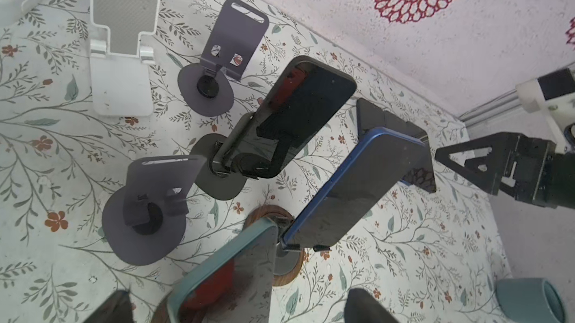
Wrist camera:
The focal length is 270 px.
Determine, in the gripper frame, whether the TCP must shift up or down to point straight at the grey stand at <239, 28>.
up
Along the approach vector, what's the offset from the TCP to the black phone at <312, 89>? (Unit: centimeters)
16.5
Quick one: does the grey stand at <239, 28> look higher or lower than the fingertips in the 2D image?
higher
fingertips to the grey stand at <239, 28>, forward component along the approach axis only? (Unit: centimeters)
28.1
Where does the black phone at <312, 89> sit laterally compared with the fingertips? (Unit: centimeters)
5.6 right
